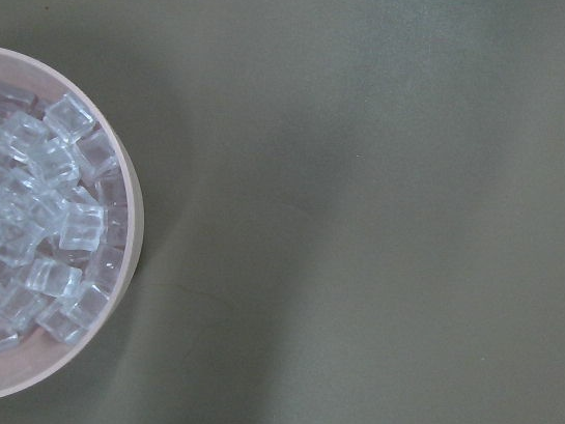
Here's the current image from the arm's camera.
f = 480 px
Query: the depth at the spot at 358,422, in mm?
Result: 348 mm
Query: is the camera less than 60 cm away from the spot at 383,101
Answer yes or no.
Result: yes
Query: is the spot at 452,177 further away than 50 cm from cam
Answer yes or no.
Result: no
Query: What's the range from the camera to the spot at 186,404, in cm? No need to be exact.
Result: 36 cm
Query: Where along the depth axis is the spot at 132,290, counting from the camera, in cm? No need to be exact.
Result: 36 cm
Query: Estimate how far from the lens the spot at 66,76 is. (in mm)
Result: 370 mm
